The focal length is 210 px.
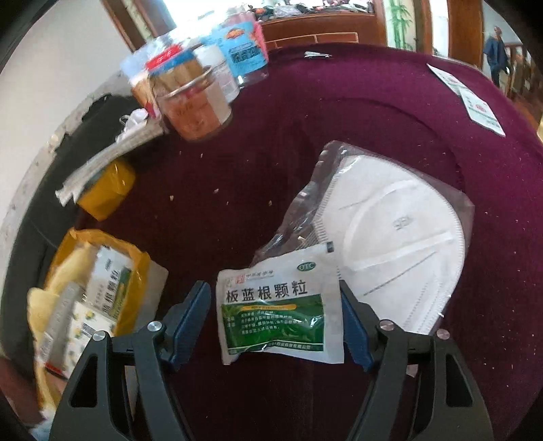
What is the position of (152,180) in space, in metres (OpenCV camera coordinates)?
(-0.153, -0.062, 0.236)

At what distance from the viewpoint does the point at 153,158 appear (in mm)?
267

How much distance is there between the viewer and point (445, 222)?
109 mm

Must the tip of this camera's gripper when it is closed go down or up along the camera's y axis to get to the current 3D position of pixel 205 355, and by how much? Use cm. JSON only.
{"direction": "down", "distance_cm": 4.9}

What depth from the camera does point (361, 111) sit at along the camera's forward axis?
0.198m

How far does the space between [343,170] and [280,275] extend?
0.096 metres

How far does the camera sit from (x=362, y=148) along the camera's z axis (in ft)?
0.552

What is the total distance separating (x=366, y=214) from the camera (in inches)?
5.03

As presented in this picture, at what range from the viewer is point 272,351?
0.331ft

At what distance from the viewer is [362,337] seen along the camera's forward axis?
0.228 ft

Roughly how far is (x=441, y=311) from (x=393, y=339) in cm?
6.4

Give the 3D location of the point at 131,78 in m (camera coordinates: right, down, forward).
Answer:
(-0.247, -0.266, 0.235)

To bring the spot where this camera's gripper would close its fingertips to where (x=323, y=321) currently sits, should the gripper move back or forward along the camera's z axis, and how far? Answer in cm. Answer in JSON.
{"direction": "back", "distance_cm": 3.4}

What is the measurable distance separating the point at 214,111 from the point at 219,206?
0.135 meters

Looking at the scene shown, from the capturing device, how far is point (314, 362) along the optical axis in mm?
100

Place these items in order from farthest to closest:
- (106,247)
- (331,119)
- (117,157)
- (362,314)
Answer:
(117,157)
(331,119)
(106,247)
(362,314)

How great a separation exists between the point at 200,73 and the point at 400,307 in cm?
28.6

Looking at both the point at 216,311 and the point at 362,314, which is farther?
the point at 216,311

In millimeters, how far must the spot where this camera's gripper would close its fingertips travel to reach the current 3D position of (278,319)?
27

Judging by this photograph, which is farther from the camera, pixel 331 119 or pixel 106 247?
pixel 331 119

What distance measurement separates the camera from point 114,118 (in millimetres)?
846

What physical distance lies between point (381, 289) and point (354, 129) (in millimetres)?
159

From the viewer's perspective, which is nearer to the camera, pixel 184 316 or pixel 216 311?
pixel 184 316

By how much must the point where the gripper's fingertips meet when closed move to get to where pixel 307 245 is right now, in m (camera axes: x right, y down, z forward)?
(0.022, -0.026, 0.000)

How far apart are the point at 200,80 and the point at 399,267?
0.261 metres

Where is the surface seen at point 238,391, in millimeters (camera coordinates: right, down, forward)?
(-20, 102, 100)

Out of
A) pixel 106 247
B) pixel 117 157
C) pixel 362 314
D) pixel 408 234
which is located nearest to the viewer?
pixel 362 314
